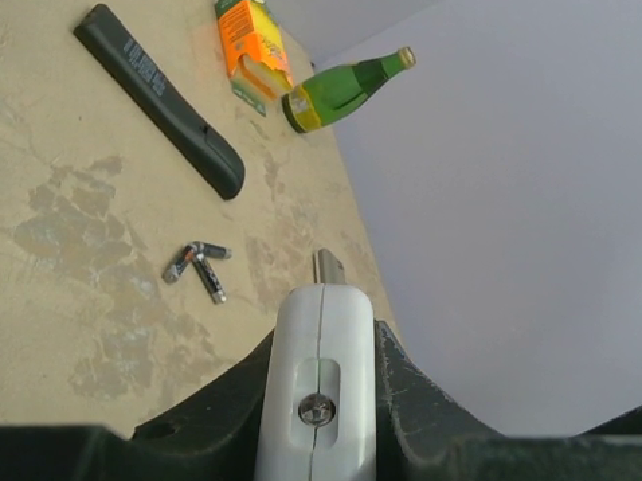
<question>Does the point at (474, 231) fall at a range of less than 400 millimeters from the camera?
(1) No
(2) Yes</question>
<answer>(1)</answer>
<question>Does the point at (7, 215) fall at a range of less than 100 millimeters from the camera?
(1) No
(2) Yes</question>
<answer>(1)</answer>
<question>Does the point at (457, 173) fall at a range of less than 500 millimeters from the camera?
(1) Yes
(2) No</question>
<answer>(2)</answer>
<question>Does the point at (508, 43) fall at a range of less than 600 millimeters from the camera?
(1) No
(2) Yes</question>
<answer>(1)</answer>
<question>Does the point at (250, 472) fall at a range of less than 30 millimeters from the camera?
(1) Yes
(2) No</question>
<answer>(2)</answer>
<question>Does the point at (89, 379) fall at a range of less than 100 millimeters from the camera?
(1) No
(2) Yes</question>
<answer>(1)</answer>
